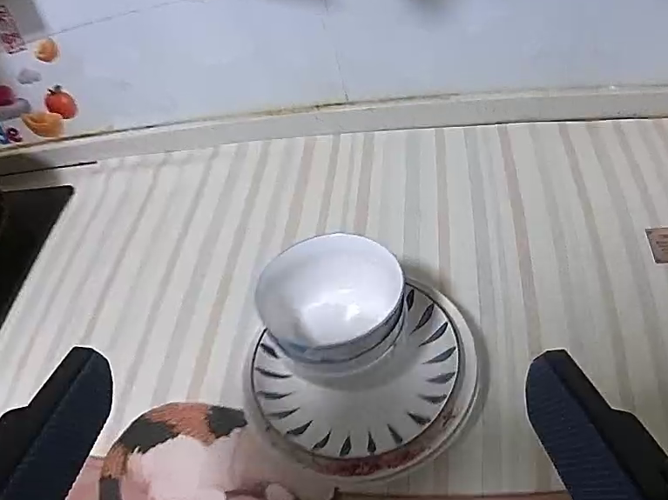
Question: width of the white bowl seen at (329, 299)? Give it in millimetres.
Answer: ~112 millimetres

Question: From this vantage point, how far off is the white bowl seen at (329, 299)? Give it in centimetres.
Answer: ~43.8 centimetres

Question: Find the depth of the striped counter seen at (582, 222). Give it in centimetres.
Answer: ~54.1 centimetres

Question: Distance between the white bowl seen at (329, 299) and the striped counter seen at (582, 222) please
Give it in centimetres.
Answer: ~30.2 centimetres

